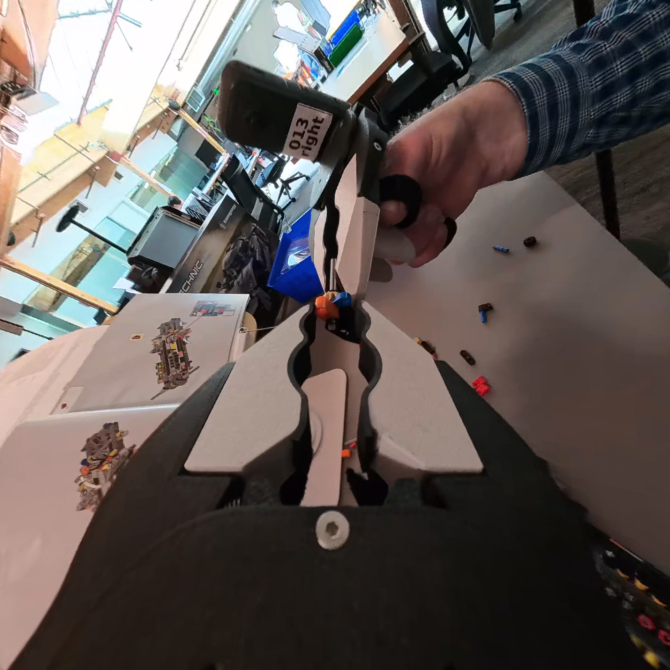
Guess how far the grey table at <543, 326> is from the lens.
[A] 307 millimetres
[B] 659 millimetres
A
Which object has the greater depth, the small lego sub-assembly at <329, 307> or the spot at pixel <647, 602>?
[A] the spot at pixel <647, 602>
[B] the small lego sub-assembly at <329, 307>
A
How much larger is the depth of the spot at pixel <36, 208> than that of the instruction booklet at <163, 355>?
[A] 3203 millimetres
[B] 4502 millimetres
B
